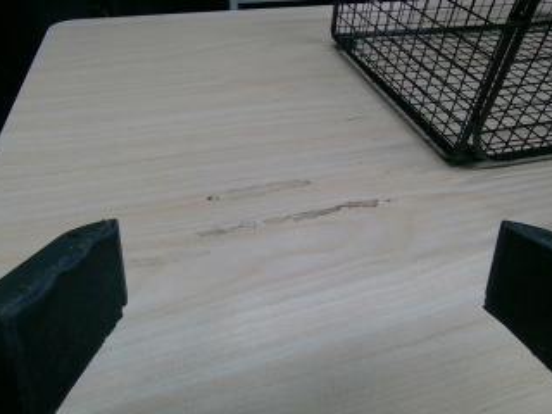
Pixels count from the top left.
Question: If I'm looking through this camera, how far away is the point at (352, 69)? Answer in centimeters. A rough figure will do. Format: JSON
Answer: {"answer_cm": 32}

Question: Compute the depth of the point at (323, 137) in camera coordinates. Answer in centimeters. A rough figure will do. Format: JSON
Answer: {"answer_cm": 24}

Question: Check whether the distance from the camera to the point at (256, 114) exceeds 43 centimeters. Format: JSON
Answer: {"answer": false}

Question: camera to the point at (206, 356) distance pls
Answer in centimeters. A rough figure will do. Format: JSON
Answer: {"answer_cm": 14}

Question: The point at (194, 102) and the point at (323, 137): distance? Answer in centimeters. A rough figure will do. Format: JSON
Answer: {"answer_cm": 10}

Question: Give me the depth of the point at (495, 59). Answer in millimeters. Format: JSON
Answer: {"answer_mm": 177}

